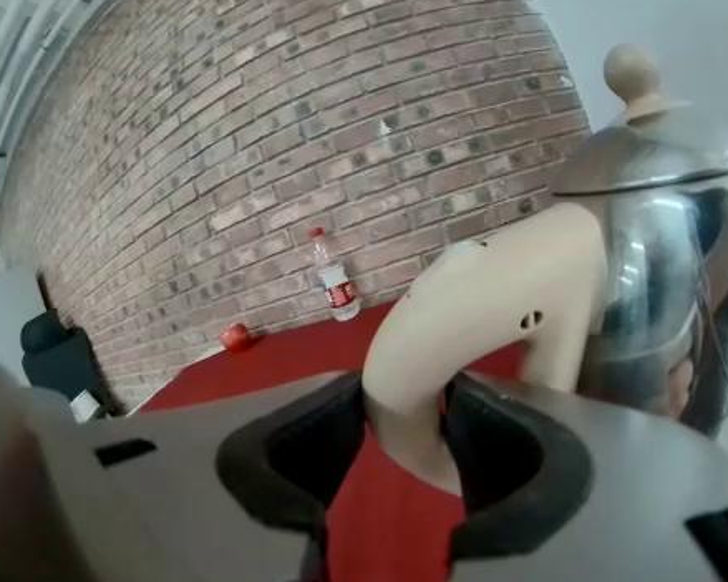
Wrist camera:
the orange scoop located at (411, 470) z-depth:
not in the image
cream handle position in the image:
(455, 314)
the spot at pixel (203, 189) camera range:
0.624 m
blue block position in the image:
no blue block visible
